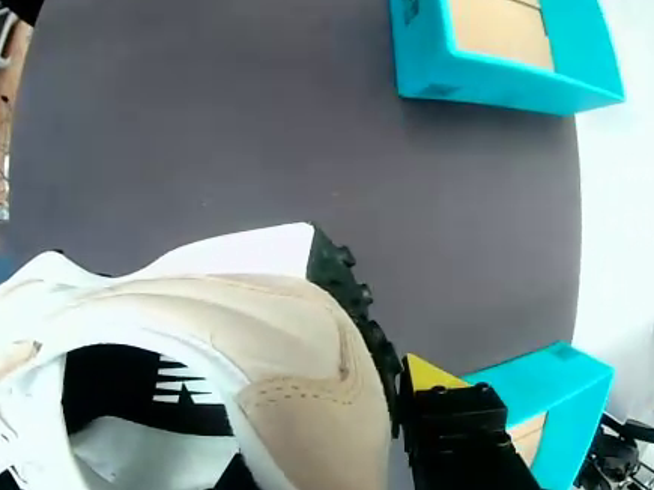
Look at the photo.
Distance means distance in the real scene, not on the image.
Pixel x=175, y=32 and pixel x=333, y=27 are 0.218 metres apart.
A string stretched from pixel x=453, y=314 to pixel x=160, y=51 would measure 0.548 metres.
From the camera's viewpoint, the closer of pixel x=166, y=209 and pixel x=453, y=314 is pixel x=166, y=209.
